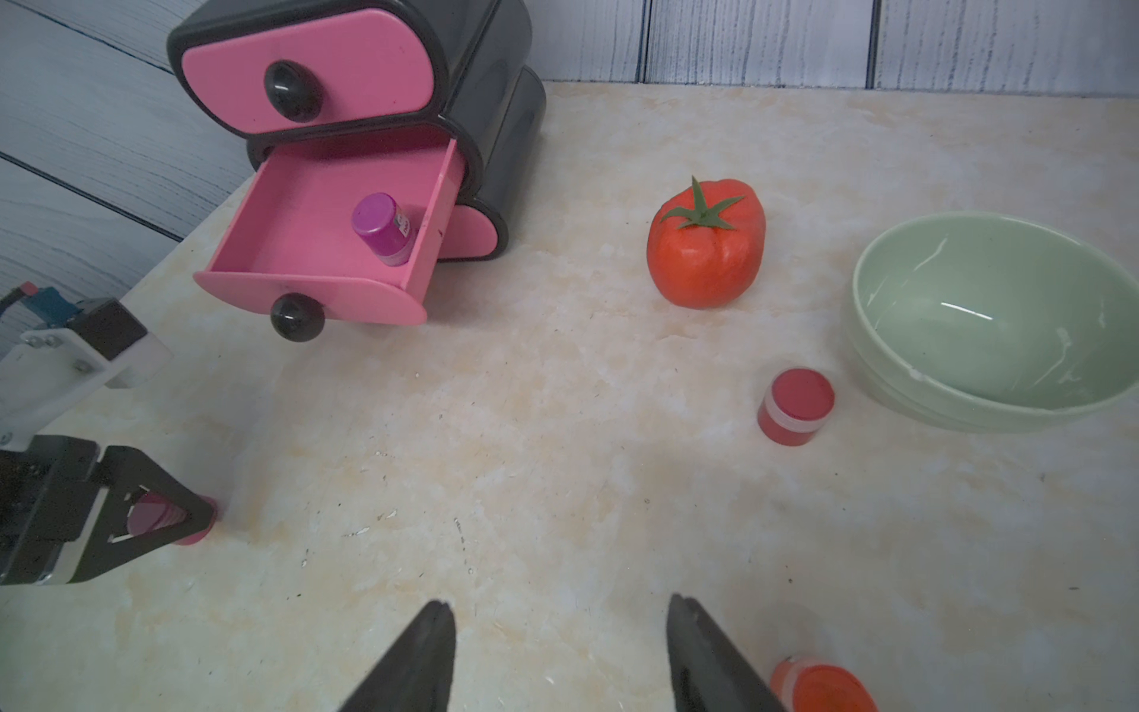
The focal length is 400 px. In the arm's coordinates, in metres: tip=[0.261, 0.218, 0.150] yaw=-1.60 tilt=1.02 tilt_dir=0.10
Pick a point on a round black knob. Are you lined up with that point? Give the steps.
Round black knob: pixel (294, 92)
Spot straight below the gripper: (618, 623)
Offset right in the image ≈ -0.164 m
Offset up in the image ≈ 0.256 m
Image right, in the arm's axes = (cos(yaw), sin(yaw)) = (cos(-1.60), sin(-1.60)) = (-0.029, -1.000)
Image up, in the arm's axes = (-sin(yaw), cos(yaw)) = (1.000, -0.029)
Move = offset right × image right + offset up × image up = -0.164 × (-0.029, -1.000) + 0.256 × (1.000, -0.029) = (0.261, 0.157) m
New position = tip + move = (0.261, 0.218) + (0.261, 0.157) = (0.522, 0.375) m
Distance to move = √(0.261² + 0.157²) = 0.305 m
Lined up (within 0.02 m)? 0.305 ≥ 0.02, so no
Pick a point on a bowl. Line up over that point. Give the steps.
Bowl: pixel (990, 315)
Spot straight below the gripper: (618, 623)
Offset right in the image ≈ 0.220 m
Offset up in the image ≈ 0.139 m
Image right, in the arm's axes = (cos(yaw), sin(yaw)) = (cos(-1.60), sin(-1.60)) = (-0.029, -1.000)
Image up, in the arm's axes = (-sin(yaw), cos(yaw)) = (1.000, -0.029)
Move = offset right × image right + offset up × image up = 0.220 × (-0.029, -1.000) + 0.139 × (1.000, -0.029) = (0.133, -0.224) m
New position = tip + move = (0.261, 0.218) + (0.133, -0.224) = (0.394, -0.006) m
Distance to move = √(0.133² + (-0.224)²) = 0.261 m
Lined up to begin with (within 0.02 m)? 0.261 ≥ 0.02, so no
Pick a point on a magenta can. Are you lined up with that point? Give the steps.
Magenta can: pixel (381, 223)
Spot straight below the gripper: (618, 623)
Offset right in the image ≈ -0.128 m
Offset up in the image ≈ 0.204 m
Image right, in the arm's axes = (cos(yaw), sin(yaw)) = (cos(-1.60), sin(-1.60)) = (-0.029, -1.000)
Image up, in the arm's axes = (-sin(yaw), cos(yaw)) = (1.000, -0.029)
Move = offset right × image right + offset up × image up = -0.128 × (-0.029, -1.000) + 0.204 × (1.000, -0.029) = (0.208, 0.122) m
New position = tip + move = (0.261, 0.218) + (0.208, 0.122) = (0.469, 0.340) m
Distance to move = √(0.208² + 0.122²) = 0.241 m
Lined up (within 0.02 m)? 0.241 ≥ 0.02, so no
